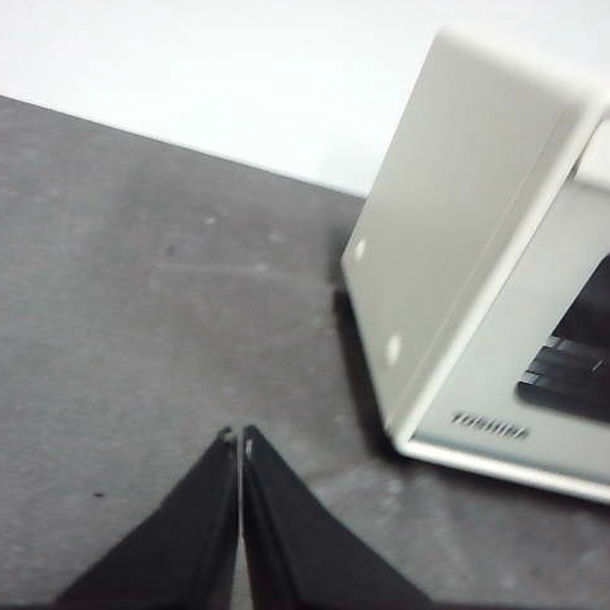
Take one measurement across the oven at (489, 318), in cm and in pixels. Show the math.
Actual size ≈ 21.9 cm
Opposite edges: (489, 45), (489, 474)
Apparent size = 474 - 45 = 429 px
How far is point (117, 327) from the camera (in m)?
0.353
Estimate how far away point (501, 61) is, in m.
0.278
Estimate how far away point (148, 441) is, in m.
0.281
